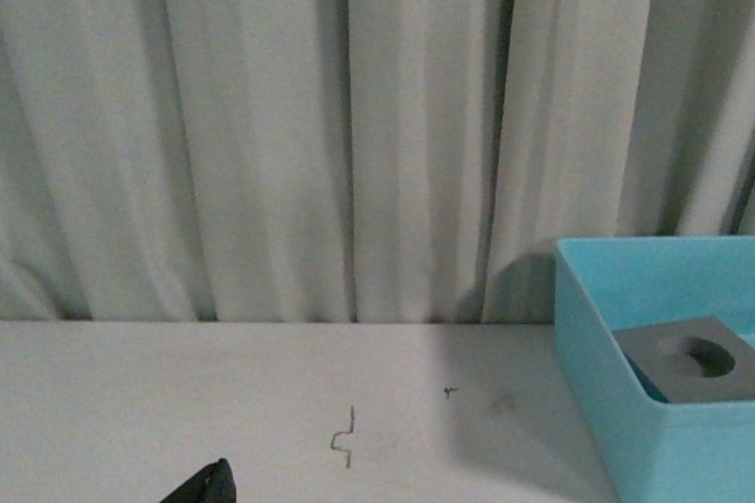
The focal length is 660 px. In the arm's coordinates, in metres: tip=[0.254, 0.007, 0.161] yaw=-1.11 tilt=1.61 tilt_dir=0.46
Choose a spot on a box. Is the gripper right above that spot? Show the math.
Box: at (681, 460)
Spot straight below the gripper: below the image
Error right in the image: about 0.153 m
Error up in the image: about 0.238 m
Image right, in the arm's axes = (cos(yaw), sin(yaw)) = (cos(-1.11), sin(-1.11)) = (0.445, -0.896)
Image up, in the arm's axes = (-sin(yaw), cos(yaw)) = (0.896, 0.445)
Move = error right * image right + error up * image up = 0.153 * (0.445, -0.896) + 0.238 * (0.896, 0.445) = (0.281, -0.031) m
Target = tip + move = (0.254, 0.007) + (0.281, -0.031) = (0.535, -0.024) m
Distance to move = sqrt(0.281^2 + (-0.031)^2) = 0.283 m
Lined up (within 0.02 m)? 0.283 >= 0.02, so no
